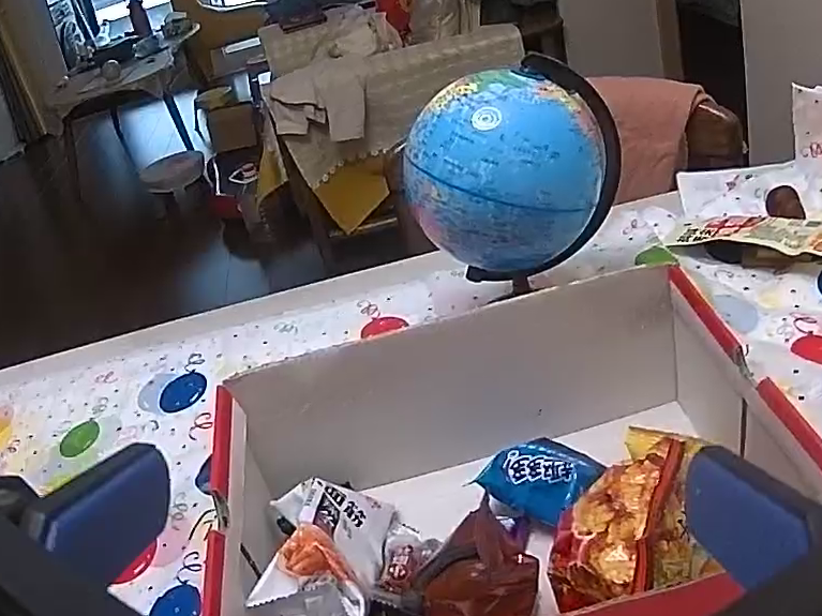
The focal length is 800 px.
Up or down in the image: which way must the blue packet move to reach the globe?

up

Robot gripper fingers open to 6 cm: is the globe narrow enough to fit between them?

no

Which horizontal direction must the blue packet itself travel to be centred in the picture?

left

